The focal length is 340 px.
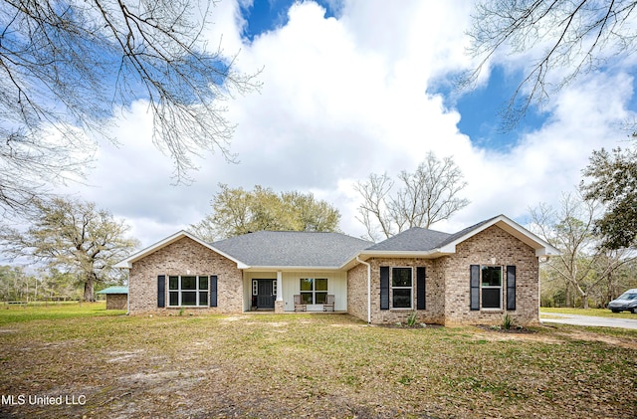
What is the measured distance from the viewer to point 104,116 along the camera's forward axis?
15.3ft

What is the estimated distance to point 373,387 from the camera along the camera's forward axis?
5.29 m

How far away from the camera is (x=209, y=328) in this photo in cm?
1184

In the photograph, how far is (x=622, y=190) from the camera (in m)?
14.6

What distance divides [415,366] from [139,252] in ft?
46.5

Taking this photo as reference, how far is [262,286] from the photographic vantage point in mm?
19703

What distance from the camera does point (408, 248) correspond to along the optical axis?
13.0 meters

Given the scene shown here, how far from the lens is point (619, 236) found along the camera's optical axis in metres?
14.3

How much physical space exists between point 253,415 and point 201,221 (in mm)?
32029

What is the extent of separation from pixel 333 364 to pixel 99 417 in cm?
396

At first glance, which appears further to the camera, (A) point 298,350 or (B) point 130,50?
(A) point 298,350

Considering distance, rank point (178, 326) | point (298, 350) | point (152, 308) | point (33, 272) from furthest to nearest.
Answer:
point (33, 272), point (152, 308), point (178, 326), point (298, 350)

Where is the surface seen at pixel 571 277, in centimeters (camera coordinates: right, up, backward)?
(1962, -524, -2625)

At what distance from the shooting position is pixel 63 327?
41.3 feet

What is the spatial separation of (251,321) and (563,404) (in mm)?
11150

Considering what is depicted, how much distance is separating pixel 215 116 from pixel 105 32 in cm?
161

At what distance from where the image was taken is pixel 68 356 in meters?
7.56

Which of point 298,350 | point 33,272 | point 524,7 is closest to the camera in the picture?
point 524,7

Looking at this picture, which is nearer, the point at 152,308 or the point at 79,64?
the point at 79,64

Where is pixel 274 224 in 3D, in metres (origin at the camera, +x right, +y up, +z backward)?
(-4.31, -1.45, -33.00)

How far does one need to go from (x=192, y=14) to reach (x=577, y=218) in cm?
3127

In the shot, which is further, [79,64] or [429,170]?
[429,170]

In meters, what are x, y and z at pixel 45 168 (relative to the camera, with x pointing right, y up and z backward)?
(-4.34, 0.65, -5.38)
